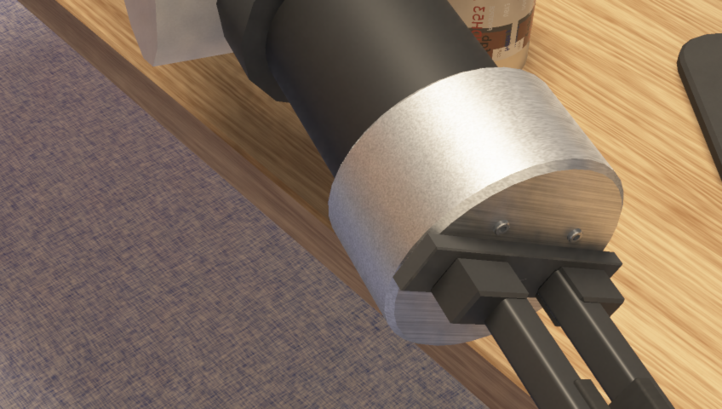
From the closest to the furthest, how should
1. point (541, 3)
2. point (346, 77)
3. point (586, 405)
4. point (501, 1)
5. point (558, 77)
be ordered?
point (586, 405) → point (346, 77) → point (501, 1) → point (558, 77) → point (541, 3)

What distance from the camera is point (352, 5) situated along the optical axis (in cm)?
38.7

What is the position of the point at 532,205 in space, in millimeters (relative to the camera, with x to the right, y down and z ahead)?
(49, 0, 344)

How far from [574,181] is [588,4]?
358mm

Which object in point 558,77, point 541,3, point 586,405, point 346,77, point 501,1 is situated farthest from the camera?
point 541,3

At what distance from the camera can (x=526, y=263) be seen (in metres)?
0.35

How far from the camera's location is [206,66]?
0.62 m

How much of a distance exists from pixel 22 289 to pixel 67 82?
457 mm

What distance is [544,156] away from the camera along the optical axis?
0.34 m

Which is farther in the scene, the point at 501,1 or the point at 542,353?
the point at 501,1

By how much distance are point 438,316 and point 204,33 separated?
0.464ft

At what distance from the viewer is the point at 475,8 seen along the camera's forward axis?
23.15 inches

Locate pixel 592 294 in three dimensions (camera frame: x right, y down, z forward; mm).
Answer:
(69, 27, 362)

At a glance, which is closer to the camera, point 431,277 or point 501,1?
point 431,277

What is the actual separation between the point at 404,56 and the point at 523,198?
2.48 inches

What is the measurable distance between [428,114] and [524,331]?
0.07 m

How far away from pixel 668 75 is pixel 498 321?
337mm

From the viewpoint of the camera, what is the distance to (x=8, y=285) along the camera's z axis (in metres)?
1.61

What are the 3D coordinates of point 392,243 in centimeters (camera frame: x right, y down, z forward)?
(0.9, 1.1, 34.2)

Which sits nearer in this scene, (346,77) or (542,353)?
(542,353)

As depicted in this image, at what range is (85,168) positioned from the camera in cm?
179.3

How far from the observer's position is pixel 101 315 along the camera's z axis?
5.183ft

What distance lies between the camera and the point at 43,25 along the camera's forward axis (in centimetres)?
206.2
